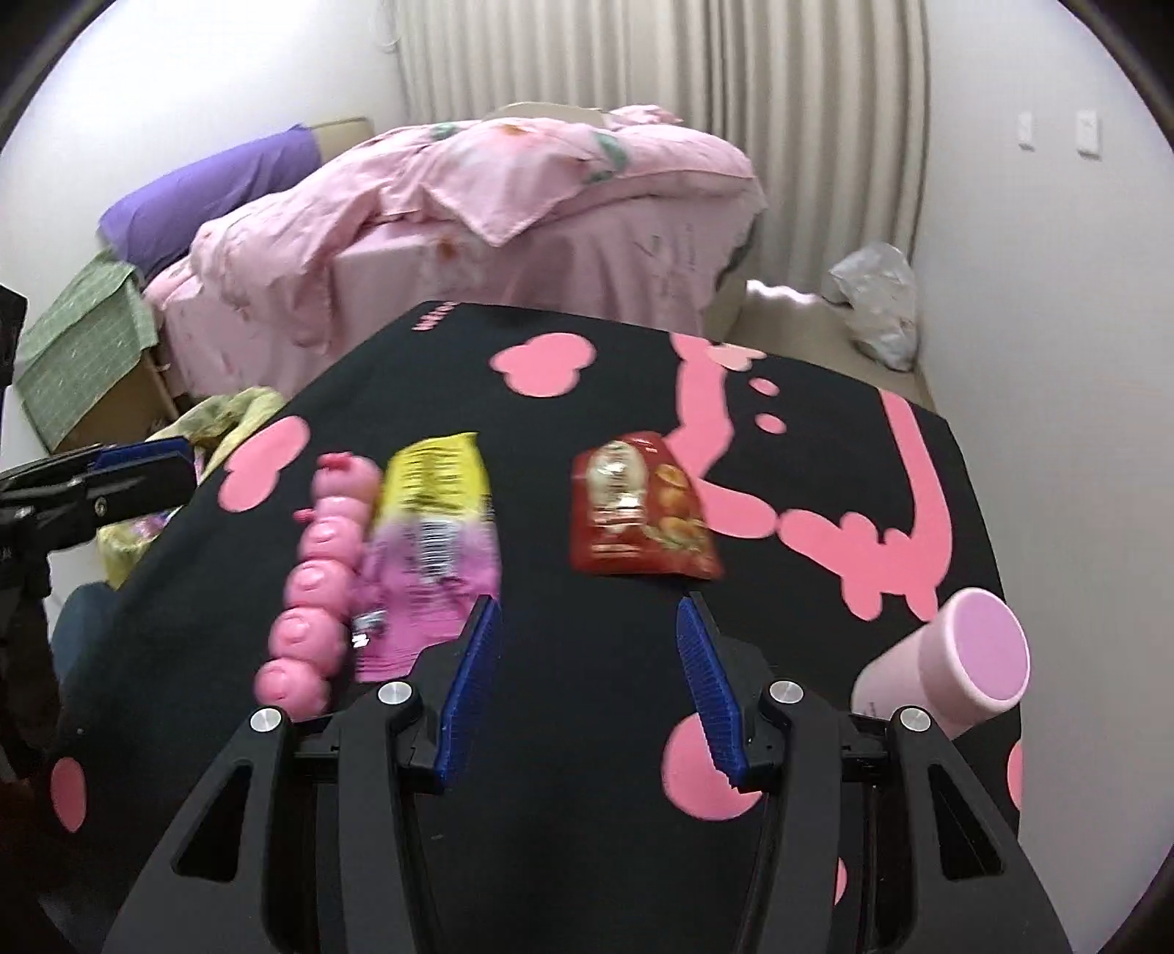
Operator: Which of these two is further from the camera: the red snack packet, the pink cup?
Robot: The red snack packet
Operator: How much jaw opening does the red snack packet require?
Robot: Around 6.4 centimeters
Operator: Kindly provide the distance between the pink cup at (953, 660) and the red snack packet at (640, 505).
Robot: Around 14.9 centimeters
